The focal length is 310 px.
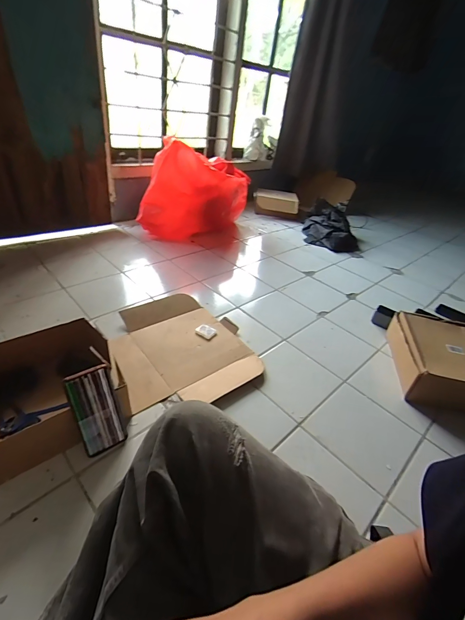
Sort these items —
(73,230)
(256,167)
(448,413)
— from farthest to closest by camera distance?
(256,167) > (73,230) > (448,413)

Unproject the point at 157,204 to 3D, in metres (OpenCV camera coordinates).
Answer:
(-0.335, -0.468, 1.384)

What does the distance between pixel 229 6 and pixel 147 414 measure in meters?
1.806

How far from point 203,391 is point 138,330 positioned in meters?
0.273

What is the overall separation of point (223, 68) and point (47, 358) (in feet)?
5.357

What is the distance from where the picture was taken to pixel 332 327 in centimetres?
100.2

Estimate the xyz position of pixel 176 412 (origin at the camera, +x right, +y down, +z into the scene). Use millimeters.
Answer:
(-76, 140, 426)

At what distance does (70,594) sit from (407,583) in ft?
1.179

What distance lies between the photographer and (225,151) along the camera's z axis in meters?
1.815

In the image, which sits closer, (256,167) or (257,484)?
(257,484)

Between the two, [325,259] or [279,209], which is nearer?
[325,259]

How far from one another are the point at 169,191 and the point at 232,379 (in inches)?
37.97

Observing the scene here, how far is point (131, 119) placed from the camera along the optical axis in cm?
137.2

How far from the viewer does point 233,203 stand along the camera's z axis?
1502mm

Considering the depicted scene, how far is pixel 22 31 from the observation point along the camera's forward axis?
941 millimetres

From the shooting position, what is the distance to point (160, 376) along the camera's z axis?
29.71 inches

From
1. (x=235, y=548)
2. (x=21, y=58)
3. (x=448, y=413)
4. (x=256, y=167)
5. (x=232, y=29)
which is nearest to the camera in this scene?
(x=235, y=548)

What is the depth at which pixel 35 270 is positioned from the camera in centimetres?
106.5

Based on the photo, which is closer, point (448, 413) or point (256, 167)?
point (448, 413)

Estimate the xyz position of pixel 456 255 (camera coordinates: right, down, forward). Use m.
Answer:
(1.229, -0.298, 1.709)

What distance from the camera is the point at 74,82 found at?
1.087m

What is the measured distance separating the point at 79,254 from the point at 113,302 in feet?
1.040

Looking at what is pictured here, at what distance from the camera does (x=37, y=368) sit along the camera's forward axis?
27.53 inches
